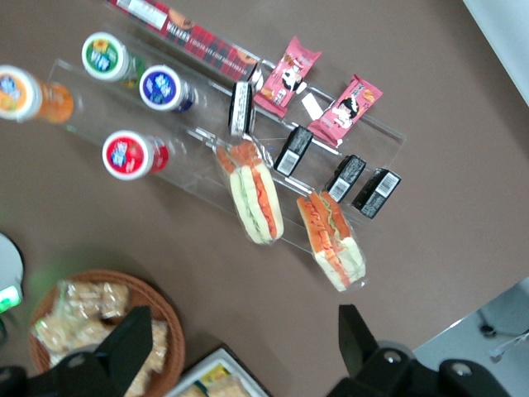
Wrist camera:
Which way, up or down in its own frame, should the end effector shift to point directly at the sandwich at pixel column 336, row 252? It's down in the gripper's frame.
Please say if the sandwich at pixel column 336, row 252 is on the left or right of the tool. Right, judging by the image.
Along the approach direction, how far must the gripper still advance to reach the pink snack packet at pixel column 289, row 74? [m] 0.380 m more.
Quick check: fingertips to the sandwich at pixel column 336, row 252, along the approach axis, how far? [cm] 20.0 cm from the fingertips.
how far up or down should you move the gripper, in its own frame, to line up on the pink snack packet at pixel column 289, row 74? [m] It's 0.205 m up in the gripper's frame.
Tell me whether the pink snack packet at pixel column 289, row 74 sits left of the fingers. no
